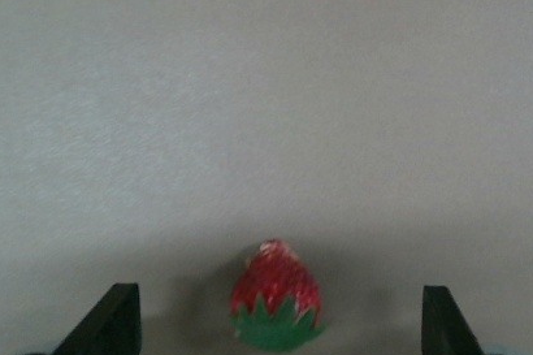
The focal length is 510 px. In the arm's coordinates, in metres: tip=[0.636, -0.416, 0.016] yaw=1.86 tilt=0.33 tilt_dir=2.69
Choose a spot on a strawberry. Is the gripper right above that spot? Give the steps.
Strawberry: pixel (276, 298)
Spot straight below the gripper: (281, 298)
Offset right in the picture ≈ -0.002 m
Offset up in the picture ≈ 0.000 m
Picture right, in the arm's axes = (cos(yaw), sin(yaw)) = (cos(1.86), sin(1.86)) = (-0.285, 0.958)
Picture up, in the arm's axes = (-sin(yaw), cos(yaw)) = (-0.958, -0.285)
Move = offset right · picture right + offset up · picture up = -0.002 · (-0.285, 0.958) + 0.000 · (-0.958, -0.285) = (0.001, -0.002) m
Goal = tip + move = (0.636, -0.416) + (0.001, -0.002) = (0.637, -0.418) m
Distance to move = √(0.001² + (-0.002)²) = 0.002 m
Lined up (within 0.02 m)? 0.002 < 0.02, so yes
